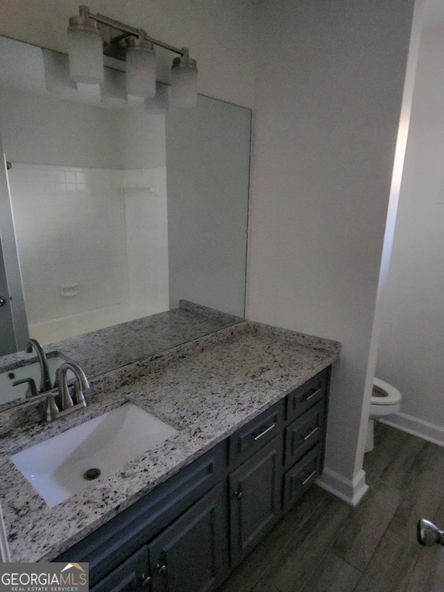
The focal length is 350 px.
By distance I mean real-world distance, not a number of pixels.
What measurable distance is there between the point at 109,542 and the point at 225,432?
46 cm

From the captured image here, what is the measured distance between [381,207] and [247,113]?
0.90 meters

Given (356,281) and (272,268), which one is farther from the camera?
(272,268)

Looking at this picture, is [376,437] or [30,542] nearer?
[30,542]

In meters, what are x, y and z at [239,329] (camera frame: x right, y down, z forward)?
(0.11, 0.20, 2.13)

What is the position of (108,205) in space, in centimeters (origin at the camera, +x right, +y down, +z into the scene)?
(-57, -45, 174)

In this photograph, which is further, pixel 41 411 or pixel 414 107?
pixel 414 107

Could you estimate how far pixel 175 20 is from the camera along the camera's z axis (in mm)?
1479

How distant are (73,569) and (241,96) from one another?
204 centimetres

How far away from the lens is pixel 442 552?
1598 millimetres

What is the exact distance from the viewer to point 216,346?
196 centimetres

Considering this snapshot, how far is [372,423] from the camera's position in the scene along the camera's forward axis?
7.58 feet

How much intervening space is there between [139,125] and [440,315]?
2.14 meters

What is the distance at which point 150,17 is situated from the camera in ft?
4.58

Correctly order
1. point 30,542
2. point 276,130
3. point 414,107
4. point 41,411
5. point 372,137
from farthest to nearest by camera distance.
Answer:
point 414,107
point 276,130
point 372,137
point 41,411
point 30,542

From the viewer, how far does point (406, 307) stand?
7.98ft

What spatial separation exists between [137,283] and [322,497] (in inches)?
61.9

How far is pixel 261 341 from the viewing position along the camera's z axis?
2.02 meters

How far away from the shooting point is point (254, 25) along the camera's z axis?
1.81 m

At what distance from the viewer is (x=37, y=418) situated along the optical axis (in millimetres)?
1255

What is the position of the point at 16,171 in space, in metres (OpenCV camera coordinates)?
(-0.78, -0.47, 1.32)

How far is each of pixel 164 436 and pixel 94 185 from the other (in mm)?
1183

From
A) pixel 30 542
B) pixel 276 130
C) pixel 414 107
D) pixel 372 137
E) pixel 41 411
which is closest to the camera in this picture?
pixel 30 542
